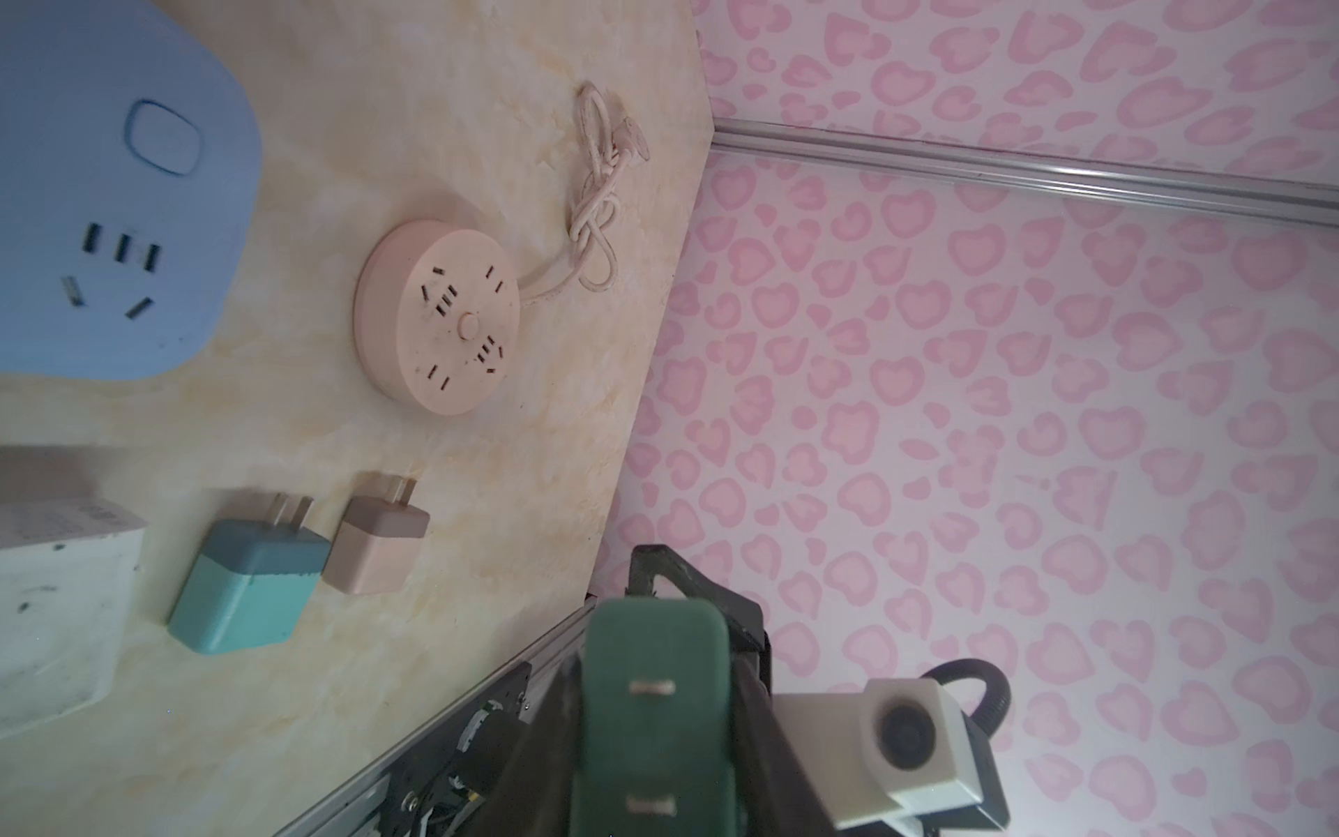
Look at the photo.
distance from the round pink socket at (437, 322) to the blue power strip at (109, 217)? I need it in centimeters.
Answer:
12.8 centimetres
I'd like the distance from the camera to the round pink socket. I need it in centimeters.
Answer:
25.1 centimetres
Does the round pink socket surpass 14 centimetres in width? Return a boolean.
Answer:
False
